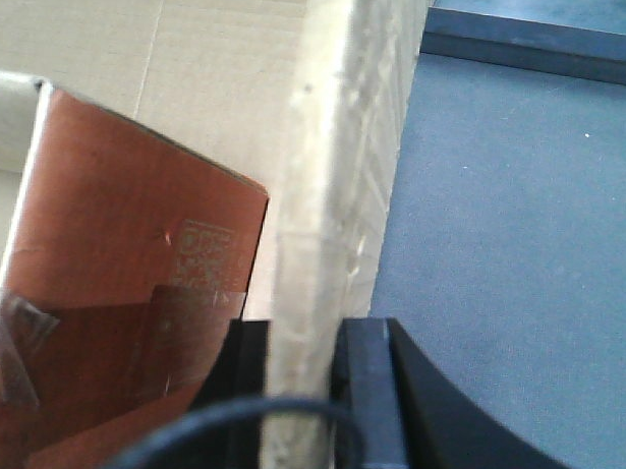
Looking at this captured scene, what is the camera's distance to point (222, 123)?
0.934ft

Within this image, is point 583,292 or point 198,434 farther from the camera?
point 583,292

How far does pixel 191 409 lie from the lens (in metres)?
0.084

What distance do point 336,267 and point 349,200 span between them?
0.015 metres

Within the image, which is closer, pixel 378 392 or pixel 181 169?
pixel 378 392

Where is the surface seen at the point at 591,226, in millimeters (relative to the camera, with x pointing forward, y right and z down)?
(600, 330, -10)

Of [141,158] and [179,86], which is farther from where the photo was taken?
[179,86]

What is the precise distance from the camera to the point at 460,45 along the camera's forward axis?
74.0 cm

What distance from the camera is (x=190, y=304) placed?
19.7 cm

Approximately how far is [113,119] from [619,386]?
52.7 centimetres

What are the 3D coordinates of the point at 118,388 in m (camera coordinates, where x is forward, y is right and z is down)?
(0.163, -0.062, 0.049)

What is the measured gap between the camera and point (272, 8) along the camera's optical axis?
0.926 ft

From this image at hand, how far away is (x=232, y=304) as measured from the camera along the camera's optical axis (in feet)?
0.799

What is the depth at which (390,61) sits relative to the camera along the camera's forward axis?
12.6 cm

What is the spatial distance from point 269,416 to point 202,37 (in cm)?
26.3

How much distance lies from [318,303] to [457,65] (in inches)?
30.72

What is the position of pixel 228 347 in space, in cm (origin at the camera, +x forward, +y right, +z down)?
(10.1, -1.7, 2.2)

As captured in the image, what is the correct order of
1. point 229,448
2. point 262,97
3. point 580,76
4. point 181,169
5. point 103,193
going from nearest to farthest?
point 229,448 < point 103,193 < point 181,169 < point 262,97 < point 580,76

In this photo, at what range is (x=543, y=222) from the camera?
0.608 m

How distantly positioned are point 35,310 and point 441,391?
0.094 meters

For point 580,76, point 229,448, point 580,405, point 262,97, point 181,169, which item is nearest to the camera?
point 229,448

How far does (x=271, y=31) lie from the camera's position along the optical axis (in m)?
0.283

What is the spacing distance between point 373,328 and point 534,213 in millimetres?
575
